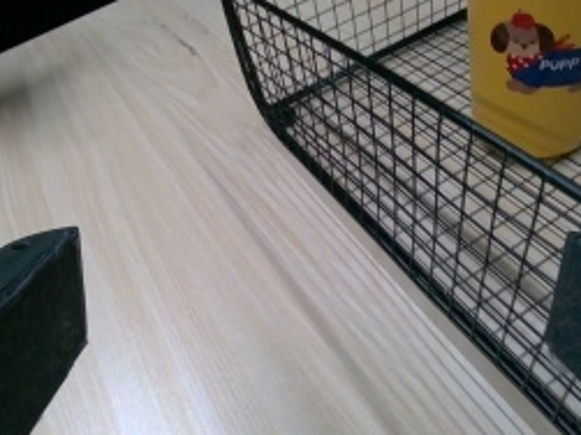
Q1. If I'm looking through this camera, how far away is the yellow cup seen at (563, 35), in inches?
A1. Somewhere near 8 in.

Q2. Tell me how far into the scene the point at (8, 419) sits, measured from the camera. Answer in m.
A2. The camera is 0.07 m from the point at (8, 419).

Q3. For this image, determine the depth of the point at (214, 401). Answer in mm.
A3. I'd say 217 mm.

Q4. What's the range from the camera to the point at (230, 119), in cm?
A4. Around 36 cm.

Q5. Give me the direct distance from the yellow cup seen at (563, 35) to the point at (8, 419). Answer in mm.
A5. Straight line: 225 mm.

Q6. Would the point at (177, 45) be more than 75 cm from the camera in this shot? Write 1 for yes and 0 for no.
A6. 0

